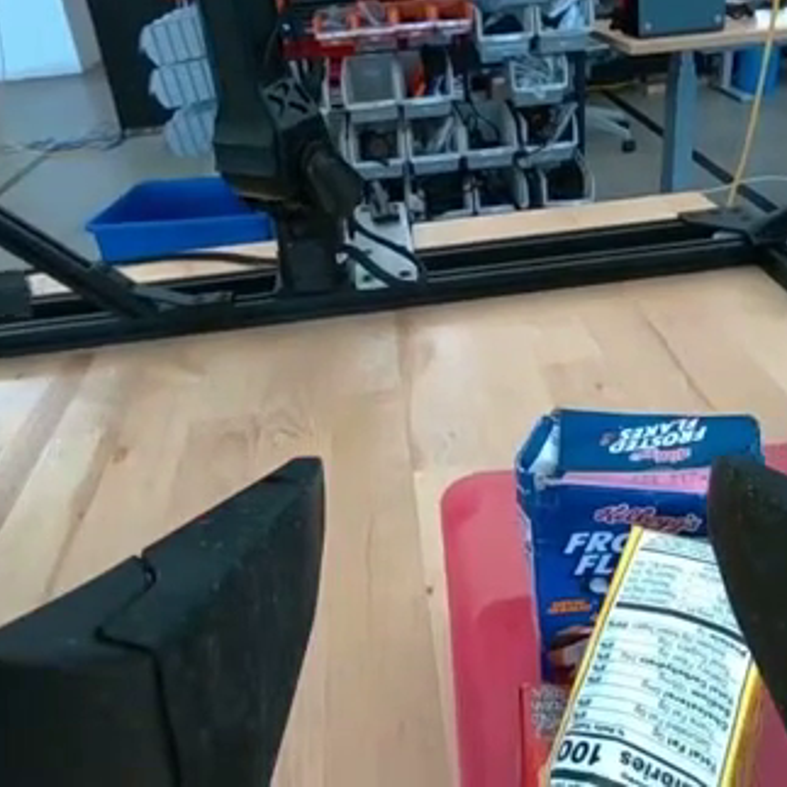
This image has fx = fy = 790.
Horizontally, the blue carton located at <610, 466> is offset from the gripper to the right.
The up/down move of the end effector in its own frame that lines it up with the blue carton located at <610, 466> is 7.0 cm down.
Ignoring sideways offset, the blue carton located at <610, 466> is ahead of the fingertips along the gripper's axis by 13.4 cm.
